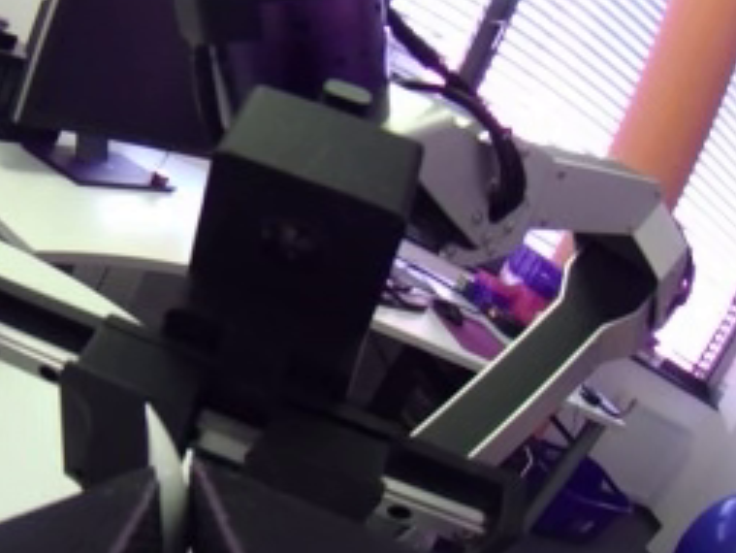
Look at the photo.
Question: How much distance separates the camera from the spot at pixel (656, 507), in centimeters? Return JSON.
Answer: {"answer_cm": 348.6}

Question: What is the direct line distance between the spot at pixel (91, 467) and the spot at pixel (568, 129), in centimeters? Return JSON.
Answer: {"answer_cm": 277.0}

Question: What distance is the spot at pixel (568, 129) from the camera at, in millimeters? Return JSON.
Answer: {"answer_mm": 2660}

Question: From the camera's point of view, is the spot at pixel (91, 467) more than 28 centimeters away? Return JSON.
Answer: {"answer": false}

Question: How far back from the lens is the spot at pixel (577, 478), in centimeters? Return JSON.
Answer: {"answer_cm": 272.2}

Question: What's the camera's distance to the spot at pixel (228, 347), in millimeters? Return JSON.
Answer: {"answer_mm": 156}

